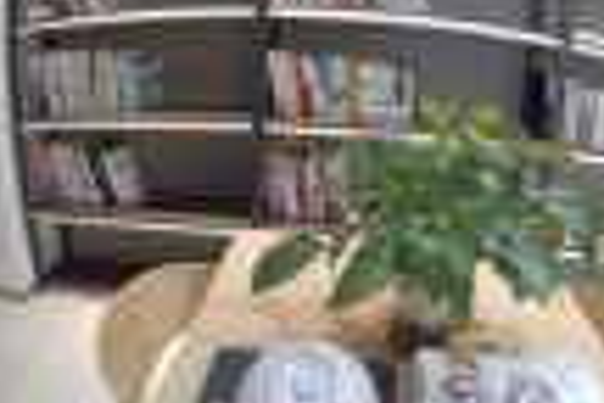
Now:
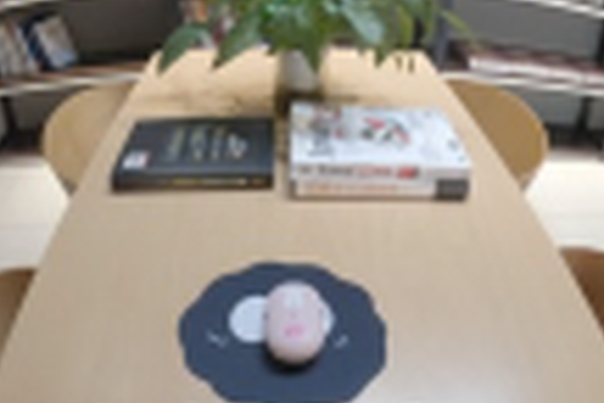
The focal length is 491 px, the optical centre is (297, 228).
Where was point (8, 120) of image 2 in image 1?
[64, 245]
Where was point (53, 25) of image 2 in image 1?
[121, 155]
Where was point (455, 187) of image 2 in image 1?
out of view
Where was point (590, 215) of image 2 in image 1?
out of view
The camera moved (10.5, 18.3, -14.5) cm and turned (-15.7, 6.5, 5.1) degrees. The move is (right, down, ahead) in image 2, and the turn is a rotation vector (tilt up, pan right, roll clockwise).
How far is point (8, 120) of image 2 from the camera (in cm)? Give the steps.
Same point in image 1: (64, 245)
Lens distortion: too large to triangulate
Depth ~ 237.5 cm
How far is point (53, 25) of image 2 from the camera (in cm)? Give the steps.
Same point in image 1: (121, 155)
Lens distortion: too large to triangulate
Depth ~ 195.5 cm
